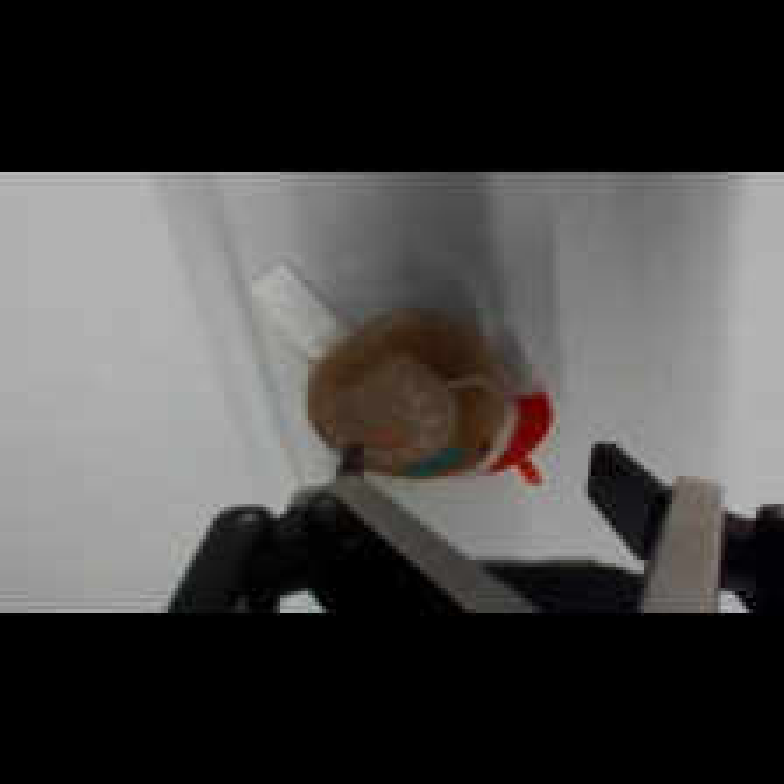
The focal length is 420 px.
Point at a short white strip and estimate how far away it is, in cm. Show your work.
Location: (295, 313)
Endpoints: (282, 326), (316, 296)
Apparent size = √((316 - 282)² + (326 - 296)²) = 45 px
Physical size ≈ 2.9 cm
Depth = focal length × physical size / apparent size = 420 × 2.9 / 45 = 27.1 cm
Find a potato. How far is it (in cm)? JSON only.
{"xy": [407, 411], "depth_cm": 19.9}
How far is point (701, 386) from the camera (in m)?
0.27
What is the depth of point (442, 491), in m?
0.30
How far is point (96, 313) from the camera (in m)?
0.27
